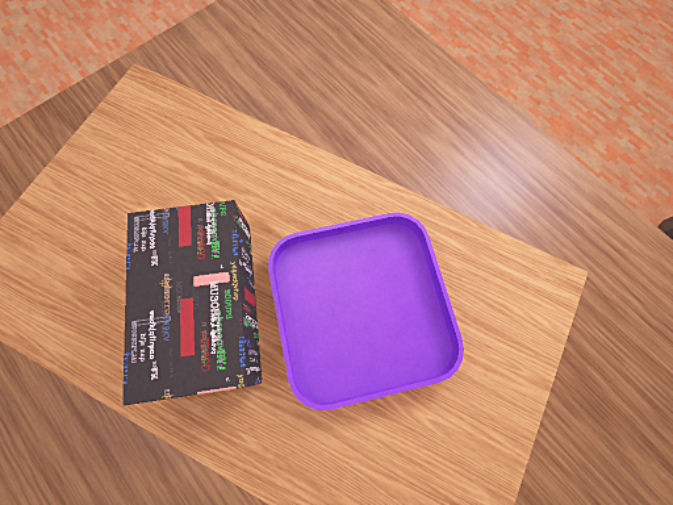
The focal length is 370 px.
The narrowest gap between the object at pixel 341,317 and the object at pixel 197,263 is 2cm.
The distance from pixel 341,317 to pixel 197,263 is 15cm.
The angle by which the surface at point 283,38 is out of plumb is 90 deg.
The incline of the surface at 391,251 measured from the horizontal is 0 deg.
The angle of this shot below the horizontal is 73 deg.
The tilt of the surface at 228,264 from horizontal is 0 deg.
